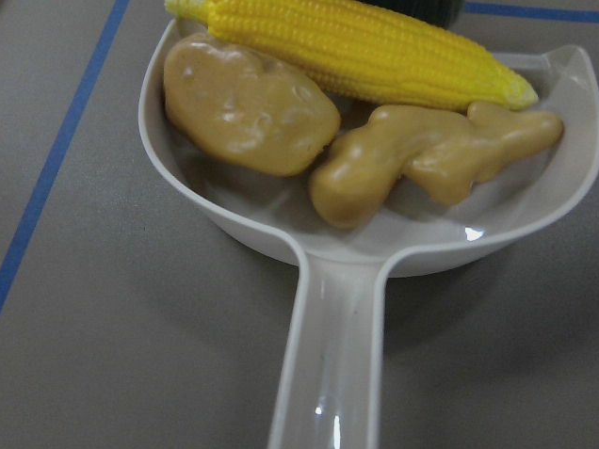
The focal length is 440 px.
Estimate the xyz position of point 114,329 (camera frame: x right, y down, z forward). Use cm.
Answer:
(-9.2, 5.3, 21.9)

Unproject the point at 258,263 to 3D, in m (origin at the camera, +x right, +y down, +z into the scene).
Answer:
(-0.021, 0.020, 0.228)

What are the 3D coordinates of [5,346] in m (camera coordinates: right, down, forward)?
(-0.147, 0.061, 0.218)

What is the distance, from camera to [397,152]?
0.20m

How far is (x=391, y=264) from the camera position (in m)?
0.16

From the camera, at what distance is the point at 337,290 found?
6.52 inches

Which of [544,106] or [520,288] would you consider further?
[544,106]

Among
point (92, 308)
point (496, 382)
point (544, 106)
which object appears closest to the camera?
point (496, 382)

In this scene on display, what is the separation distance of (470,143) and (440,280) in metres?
0.07

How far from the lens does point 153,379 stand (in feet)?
0.68

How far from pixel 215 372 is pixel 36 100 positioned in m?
0.21

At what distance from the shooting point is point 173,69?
0.691 ft

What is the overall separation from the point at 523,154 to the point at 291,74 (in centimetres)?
11.9

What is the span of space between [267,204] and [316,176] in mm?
38

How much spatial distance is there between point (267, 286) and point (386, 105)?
0.11m

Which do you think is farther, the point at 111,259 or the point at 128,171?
the point at 128,171

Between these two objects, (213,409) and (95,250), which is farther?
(95,250)

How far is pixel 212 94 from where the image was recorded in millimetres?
207

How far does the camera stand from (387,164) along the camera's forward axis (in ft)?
0.66

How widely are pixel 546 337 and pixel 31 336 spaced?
25.2 cm

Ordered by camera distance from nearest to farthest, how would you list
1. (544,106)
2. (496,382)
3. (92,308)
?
(496,382), (92,308), (544,106)

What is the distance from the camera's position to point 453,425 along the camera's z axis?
0.19 meters

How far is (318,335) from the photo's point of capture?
15.8cm
